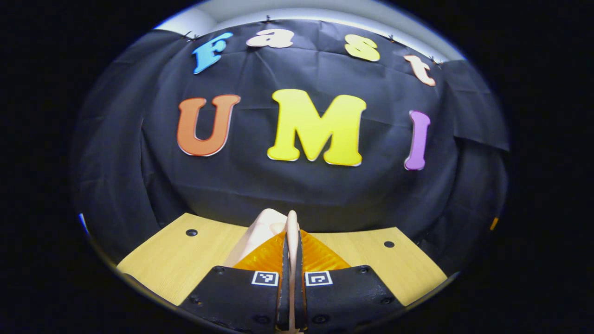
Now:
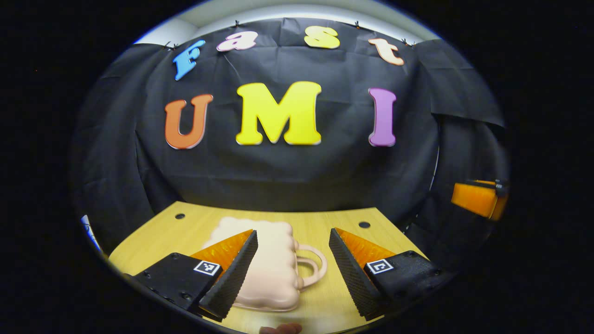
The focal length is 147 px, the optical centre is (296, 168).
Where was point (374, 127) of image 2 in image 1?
[410, 151]
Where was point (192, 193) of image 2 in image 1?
[206, 206]
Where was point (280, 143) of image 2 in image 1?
[318, 162]
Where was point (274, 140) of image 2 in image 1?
[312, 158]
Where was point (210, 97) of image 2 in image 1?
[237, 99]
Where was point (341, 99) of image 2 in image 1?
[382, 119]
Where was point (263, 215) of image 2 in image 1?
hidden
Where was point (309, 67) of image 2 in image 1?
[351, 79]
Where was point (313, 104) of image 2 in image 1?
[357, 122]
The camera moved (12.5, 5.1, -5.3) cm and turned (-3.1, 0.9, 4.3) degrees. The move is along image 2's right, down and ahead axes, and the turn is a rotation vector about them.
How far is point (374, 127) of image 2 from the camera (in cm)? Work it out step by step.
Match in image 1: (410, 151)
Lens distortion: too large to triangulate
Depth ≈ 53.9 cm
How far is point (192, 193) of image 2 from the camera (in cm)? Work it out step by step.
Match in image 1: (206, 206)
Lens distortion: too large to triangulate
Depth ≈ 57.5 cm
